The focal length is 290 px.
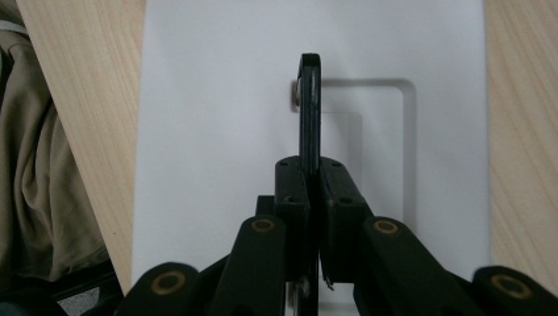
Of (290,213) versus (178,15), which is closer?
(290,213)

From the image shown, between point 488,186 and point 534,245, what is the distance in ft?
0.150

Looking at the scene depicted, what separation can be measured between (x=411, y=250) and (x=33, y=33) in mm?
252

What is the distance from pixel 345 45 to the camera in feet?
0.467

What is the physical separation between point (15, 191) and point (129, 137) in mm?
188

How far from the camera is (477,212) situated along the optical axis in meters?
0.143

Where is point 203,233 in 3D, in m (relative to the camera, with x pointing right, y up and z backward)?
(-0.039, -0.040, -0.151)

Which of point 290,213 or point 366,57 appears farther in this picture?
point 366,57

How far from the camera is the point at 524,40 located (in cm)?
15.8

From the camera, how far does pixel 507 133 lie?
0.157m

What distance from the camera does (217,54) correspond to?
0.488ft

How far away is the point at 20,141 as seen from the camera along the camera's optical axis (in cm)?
27.4

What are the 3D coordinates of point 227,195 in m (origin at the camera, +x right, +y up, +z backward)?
(-0.027, -0.019, -0.151)

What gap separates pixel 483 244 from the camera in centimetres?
14.3

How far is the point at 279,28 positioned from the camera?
14.5 centimetres

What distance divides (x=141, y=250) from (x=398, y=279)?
14.0 cm

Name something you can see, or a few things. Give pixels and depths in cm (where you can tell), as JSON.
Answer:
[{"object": "black carry handle", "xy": [311, 112]}, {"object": "lid", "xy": [217, 132], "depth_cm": 15.1}]
